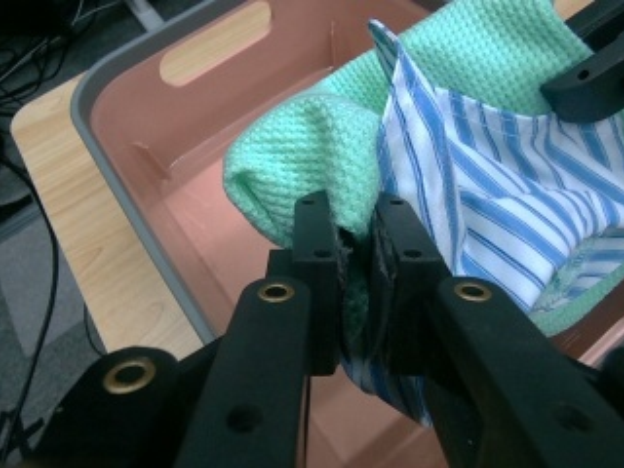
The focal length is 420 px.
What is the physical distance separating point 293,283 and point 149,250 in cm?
11.4

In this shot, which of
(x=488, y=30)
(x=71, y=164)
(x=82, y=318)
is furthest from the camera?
(x=82, y=318)

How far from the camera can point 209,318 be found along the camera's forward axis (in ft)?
0.54

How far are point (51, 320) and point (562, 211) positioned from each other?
1.24 metres

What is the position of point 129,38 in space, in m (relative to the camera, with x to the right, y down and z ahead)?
(-0.664, -0.716, 1.535)

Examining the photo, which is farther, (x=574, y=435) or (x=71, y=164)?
(x=71, y=164)

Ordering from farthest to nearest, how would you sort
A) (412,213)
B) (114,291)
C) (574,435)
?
1. (114,291)
2. (412,213)
3. (574,435)

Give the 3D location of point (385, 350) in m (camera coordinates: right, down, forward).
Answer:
(0.015, 0.024, 0.086)

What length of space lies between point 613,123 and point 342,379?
0.16 meters

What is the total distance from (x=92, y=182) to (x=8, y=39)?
173.5cm

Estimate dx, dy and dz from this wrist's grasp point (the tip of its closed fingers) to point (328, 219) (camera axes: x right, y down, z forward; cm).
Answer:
(-0.8, -1.0, -2.0)

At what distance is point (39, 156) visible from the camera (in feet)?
1.10

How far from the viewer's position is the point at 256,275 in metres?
0.25

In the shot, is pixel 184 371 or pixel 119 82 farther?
pixel 119 82

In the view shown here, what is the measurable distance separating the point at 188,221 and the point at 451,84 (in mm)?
195

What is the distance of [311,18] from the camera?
0.29m

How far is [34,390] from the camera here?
1.01m

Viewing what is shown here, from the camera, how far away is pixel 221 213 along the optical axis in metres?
0.28

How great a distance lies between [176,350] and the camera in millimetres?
241

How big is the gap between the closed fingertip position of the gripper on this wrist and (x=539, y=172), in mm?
71

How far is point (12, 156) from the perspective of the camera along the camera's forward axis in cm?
136.1

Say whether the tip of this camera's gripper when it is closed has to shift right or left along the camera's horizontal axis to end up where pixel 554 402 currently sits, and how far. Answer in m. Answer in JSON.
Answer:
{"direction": "right", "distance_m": 0.017}

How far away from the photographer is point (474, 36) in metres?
0.13

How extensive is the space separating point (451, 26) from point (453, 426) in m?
0.12

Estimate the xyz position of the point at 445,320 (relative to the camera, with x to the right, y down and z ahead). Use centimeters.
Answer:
(2.2, 1.4, 6.9)

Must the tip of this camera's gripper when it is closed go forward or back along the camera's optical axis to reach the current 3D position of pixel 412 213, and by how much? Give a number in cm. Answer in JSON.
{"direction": "back", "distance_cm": 1.7}

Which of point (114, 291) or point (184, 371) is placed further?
point (114, 291)
